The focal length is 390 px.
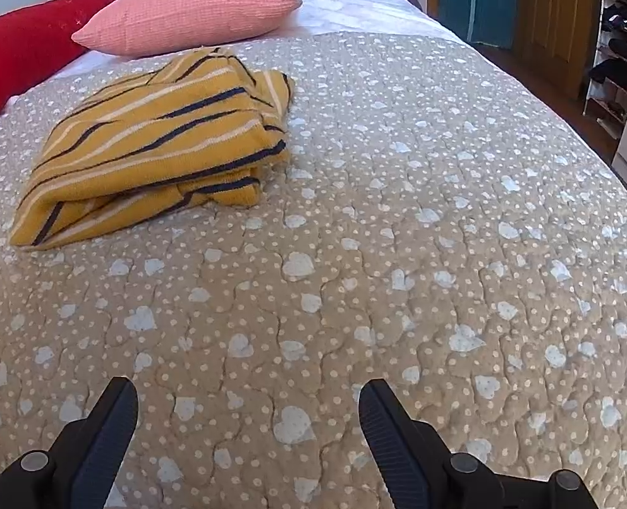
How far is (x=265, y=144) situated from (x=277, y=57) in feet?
1.188

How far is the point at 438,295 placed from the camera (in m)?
0.207

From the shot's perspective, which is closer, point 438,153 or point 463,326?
point 463,326

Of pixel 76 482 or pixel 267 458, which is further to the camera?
pixel 267 458

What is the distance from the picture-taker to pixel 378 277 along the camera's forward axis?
0.710ft

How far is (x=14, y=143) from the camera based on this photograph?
1.356 ft

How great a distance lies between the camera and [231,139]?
237 millimetres

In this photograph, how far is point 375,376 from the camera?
176 mm

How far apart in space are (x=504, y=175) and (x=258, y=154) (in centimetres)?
20.3

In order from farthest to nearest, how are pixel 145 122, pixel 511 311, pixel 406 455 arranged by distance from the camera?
pixel 145 122
pixel 511 311
pixel 406 455

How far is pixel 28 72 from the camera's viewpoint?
595 mm

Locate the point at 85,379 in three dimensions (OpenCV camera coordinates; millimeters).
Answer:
(-116, 64, 167)

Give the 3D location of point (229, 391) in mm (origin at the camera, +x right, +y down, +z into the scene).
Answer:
(-38, 64, 170)

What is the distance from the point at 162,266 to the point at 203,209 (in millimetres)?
56

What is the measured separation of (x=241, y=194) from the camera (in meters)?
0.253

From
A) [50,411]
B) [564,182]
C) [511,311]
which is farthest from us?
[564,182]

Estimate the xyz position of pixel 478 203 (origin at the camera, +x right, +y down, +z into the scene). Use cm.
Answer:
(12.3, -3.8, 26.6)

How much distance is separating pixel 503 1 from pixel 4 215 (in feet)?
11.670

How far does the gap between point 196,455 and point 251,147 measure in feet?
0.592

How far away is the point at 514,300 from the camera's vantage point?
20.3cm

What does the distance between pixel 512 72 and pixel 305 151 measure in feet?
8.825

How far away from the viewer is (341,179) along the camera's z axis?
0.292 m

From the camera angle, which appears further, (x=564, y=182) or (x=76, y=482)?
(x=564, y=182)
